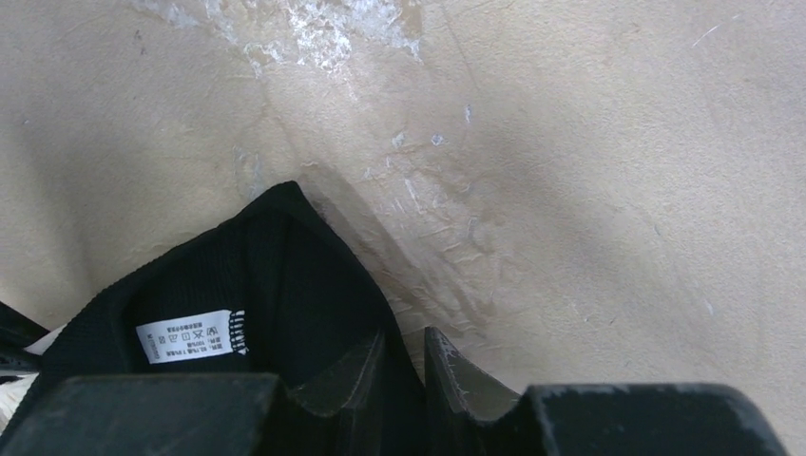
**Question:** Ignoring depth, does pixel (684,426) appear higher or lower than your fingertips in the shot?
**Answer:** lower

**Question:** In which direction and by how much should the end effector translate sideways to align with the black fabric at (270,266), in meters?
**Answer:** left: 0.049

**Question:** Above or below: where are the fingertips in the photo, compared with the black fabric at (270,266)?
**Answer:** below

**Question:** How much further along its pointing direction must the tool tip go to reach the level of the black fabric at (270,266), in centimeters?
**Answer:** 2.2

